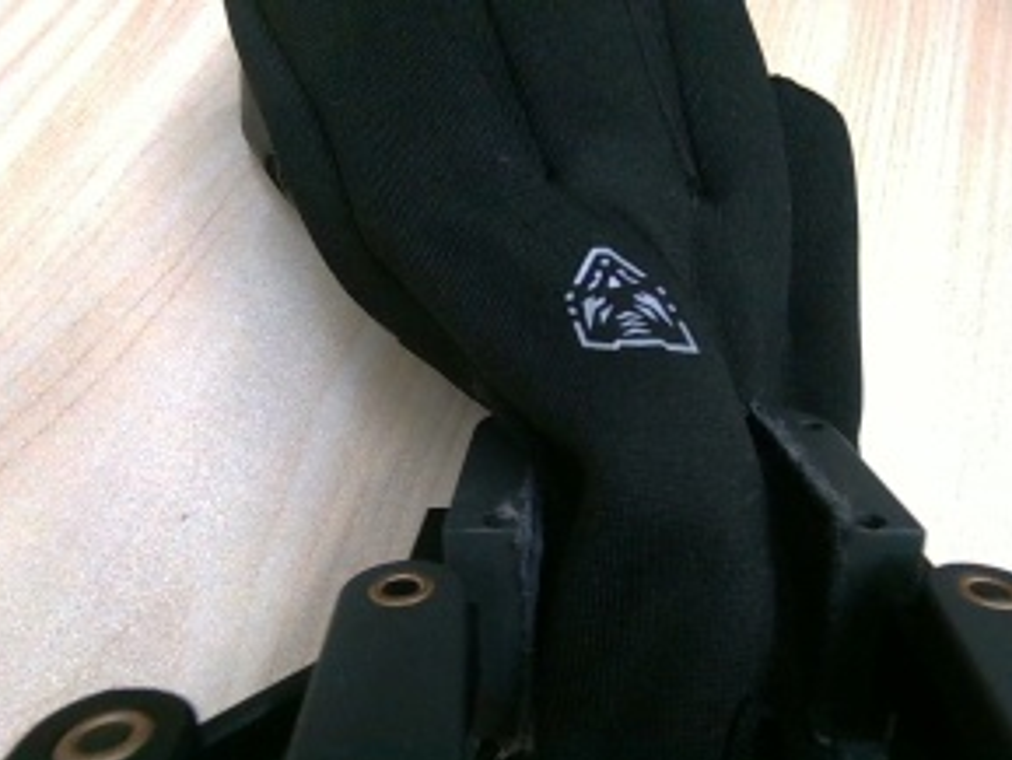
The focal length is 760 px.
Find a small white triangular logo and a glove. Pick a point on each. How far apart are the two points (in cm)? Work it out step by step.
Small white triangular logo: pixel (635, 306), depth ≈ 8.8 cm
Glove: pixel (646, 509), depth ≈ 8.0 cm
Difference across the image ≈ 2.3 cm
Depth difference = 8.8 - 8.0 = 0.8 cm
Distance = sqrt(difference across the image^2 + depth difference^2) = sqrt(2.3^2 + 0.8^2) = 2.4 cm
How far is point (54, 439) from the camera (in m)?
0.104
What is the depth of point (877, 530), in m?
0.072
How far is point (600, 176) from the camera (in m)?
0.098
